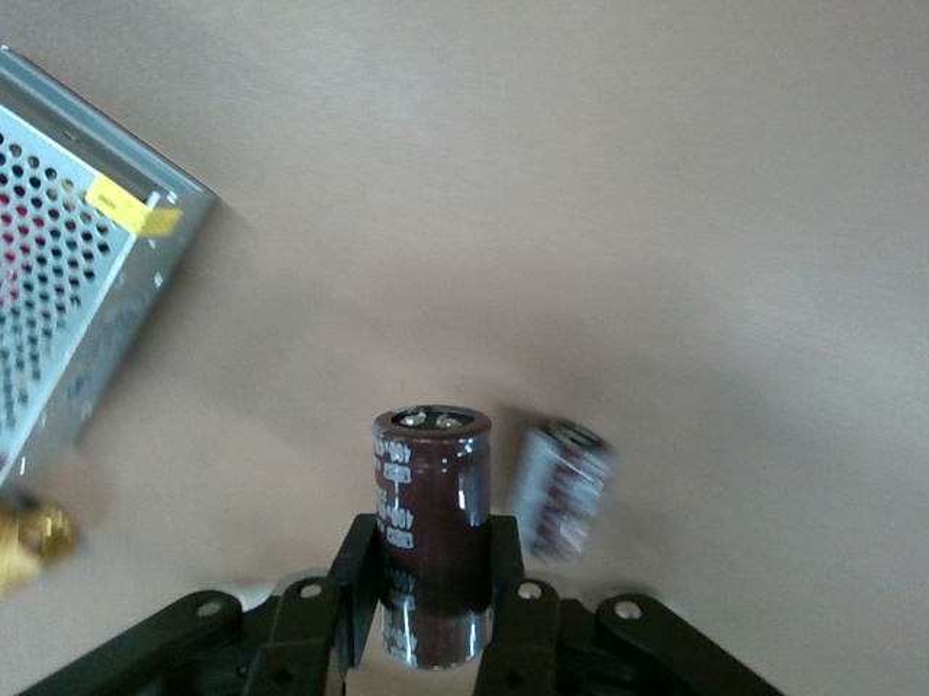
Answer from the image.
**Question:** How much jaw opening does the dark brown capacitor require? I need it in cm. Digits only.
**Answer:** 2.7

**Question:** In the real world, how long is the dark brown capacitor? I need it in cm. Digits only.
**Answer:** 6.6

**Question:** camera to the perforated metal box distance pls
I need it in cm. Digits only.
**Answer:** 18.6

